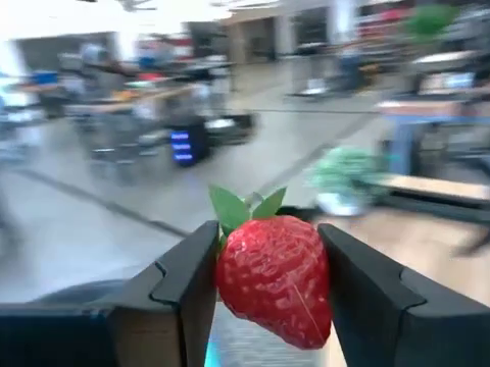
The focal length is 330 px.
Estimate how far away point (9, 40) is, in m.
4.245
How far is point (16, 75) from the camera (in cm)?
439.2
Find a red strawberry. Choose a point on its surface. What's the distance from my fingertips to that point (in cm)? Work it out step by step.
Where the fingertips would meet: pixel (269, 243), depth ≈ 11.0 cm
Red strawberry: pixel (273, 280), depth ≈ 7.9 cm
Ahead = object depth - fingertip depth = 7.9 - 11.0 = -3.1 cm
Right of the fingertips ≈ -0.2 cm
Down from the fingertips ≈ 0.4 cm
Straight-line distance = √(ahead² + right² + down²) = √((-3.1)² + (-0.2)² + 0.4²) = 3.1 cm
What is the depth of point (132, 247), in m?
2.464
